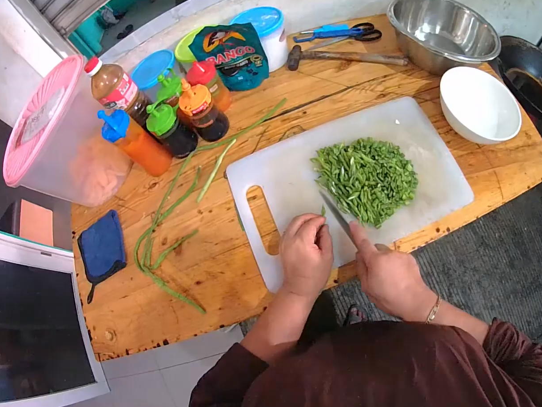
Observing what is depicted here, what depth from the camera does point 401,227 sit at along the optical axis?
0.410 m

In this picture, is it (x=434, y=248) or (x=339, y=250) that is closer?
(x=339, y=250)

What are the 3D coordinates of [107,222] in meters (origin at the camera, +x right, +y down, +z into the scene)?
(-0.386, 0.036, 0.554)

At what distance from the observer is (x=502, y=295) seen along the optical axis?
955mm

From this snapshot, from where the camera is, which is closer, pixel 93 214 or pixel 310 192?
pixel 310 192

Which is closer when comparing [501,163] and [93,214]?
[501,163]

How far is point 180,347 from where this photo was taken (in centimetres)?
114.8

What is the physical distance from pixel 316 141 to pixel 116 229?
1.525 ft

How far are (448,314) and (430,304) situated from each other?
3.0 cm

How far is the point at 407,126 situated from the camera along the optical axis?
45.6 centimetres

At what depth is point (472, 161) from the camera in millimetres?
420

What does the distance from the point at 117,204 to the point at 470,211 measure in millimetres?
741

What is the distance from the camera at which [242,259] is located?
0.468 m

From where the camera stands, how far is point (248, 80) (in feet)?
1.852

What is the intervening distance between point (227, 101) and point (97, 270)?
1.536 ft

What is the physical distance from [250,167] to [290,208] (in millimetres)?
115

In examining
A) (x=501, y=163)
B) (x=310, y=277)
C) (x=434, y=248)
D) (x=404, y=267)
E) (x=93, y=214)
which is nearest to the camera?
(x=404, y=267)

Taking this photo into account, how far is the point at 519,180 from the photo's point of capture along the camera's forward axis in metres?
0.378

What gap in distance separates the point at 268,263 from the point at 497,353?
0.370 metres

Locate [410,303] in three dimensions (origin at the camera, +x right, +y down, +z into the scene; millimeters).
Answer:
(172, 126, 294)

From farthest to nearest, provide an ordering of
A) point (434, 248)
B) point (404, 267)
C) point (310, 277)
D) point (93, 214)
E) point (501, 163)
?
point (434, 248), point (93, 214), point (501, 163), point (310, 277), point (404, 267)

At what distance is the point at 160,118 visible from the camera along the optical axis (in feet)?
1.501

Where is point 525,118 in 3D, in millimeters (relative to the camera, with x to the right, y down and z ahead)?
(570, -219, 404)
